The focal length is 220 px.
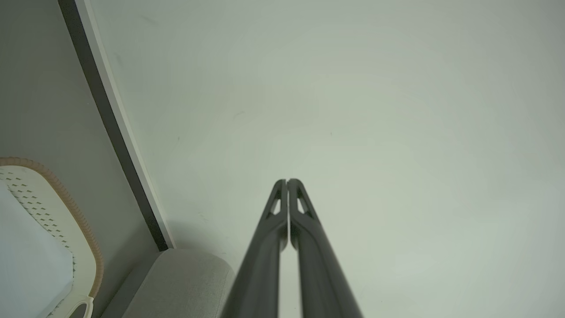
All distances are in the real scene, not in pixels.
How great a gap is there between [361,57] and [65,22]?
0.676 metres

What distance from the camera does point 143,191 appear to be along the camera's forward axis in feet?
2.277

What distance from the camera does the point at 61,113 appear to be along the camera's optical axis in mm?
465

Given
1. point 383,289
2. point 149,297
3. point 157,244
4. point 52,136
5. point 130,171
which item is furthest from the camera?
point 383,289

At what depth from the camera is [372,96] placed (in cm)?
52.3

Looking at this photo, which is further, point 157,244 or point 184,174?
point 157,244

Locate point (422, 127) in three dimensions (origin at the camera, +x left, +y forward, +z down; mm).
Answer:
(-367, 558, -106)

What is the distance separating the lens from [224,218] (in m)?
0.756

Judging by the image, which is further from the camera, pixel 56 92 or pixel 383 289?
pixel 383 289

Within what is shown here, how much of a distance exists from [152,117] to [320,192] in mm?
525

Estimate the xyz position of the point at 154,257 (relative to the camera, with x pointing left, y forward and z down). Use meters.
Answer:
(0.407, 0.675, 0.285)

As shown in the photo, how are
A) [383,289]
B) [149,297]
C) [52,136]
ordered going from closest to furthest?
[52,136] < [149,297] < [383,289]

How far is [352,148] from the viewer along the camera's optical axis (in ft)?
1.964

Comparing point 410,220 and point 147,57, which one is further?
point 410,220

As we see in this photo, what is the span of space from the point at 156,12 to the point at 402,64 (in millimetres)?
555

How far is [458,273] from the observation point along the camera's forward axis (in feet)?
2.790

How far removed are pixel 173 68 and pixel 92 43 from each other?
190 millimetres

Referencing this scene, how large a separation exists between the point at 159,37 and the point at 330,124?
1.475ft

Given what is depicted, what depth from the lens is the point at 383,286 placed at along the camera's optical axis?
0.927 m

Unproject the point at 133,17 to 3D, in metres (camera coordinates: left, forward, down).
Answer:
(0.325, 0.452, -0.330)

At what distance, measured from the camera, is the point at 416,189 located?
658mm

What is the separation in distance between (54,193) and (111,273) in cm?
41.4

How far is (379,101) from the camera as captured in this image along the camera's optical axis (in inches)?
20.84
